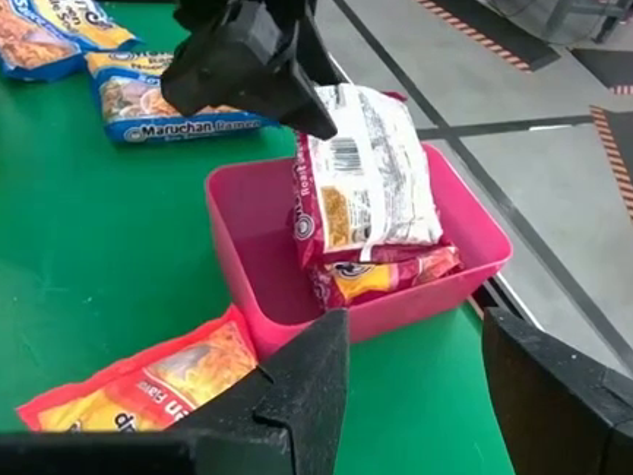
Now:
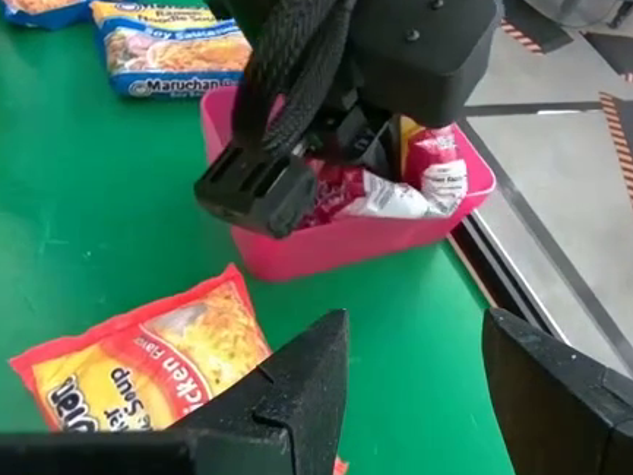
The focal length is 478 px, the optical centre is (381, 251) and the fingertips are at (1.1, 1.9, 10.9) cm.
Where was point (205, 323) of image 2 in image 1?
[207, 365]
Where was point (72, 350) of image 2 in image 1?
[77, 396]
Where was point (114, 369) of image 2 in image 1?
[118, 414]
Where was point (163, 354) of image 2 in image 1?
[165, 398]
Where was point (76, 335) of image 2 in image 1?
[81, 381]
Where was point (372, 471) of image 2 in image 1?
out of view
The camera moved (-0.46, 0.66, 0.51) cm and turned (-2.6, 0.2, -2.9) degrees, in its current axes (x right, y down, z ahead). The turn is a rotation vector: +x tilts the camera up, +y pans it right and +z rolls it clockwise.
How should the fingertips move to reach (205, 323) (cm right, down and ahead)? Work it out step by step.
Match in image 1: (207, 365)
Lens distortion: small, but the shift is too small to rely on once the turn is undone
Depth ≈ 25.2 cm
Right of the camera = (x - centre x) * depth / focal length = (205 - 381) * 25.2 / 478 = -9.3 cm
Down from the camera = (y - centre y) * depth / focal length = (323 - 251) * 25.2 / 478 = 3.8 cm
From the fingertips = (right, down, depth) - fingertips = (-9.3, 3.8, 25.2) - (1.1, 1.9, 10.9) = (-10.4, 1.9, 14.3) cm
Would closing now pinch that exact spot? no
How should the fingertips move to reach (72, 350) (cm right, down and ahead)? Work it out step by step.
Match in image 1: (77, 396)
Lens distortion: small
With the camera's turn undone = (77, 396) rotated by (2.6, -0.2, 2.9) degrees = (72, 358)
Disparity in y = 358 - 350 = 8 px, too small to triangulate
Depth ≈ 24.2 cm
Right of the camera ≈ -15.8 cm
Down from the camera ≈ 5.1 cm
From the fingertips = (right, down, depth) - fingertips = (-15.8, 5.1, 24.2) - (1.1, 1.9, 10.9) = (-16.9, 3.2, 13.3) cm
Would closing now pinch that exact spot? no
